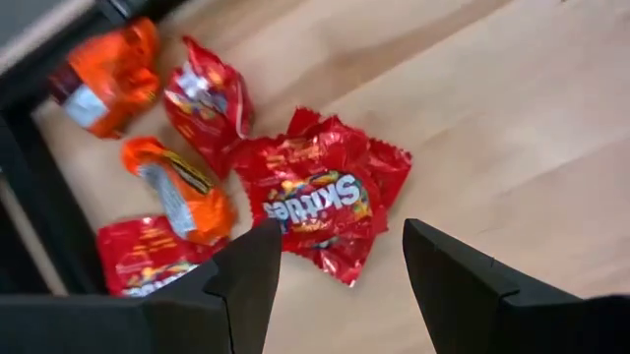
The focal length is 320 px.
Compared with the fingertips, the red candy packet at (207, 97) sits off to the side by 67 millimetres left.
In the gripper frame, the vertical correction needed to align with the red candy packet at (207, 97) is 39 millimetres up.
